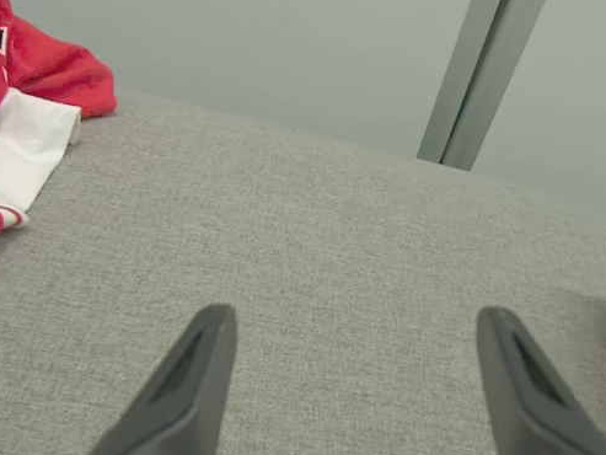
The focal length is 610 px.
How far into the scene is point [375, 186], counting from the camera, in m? 0.384
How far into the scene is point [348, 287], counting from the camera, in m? 0.279
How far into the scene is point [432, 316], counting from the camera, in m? 0.275
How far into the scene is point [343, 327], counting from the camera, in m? 0.255
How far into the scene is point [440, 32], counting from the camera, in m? 0.692
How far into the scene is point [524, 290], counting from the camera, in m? 0.311
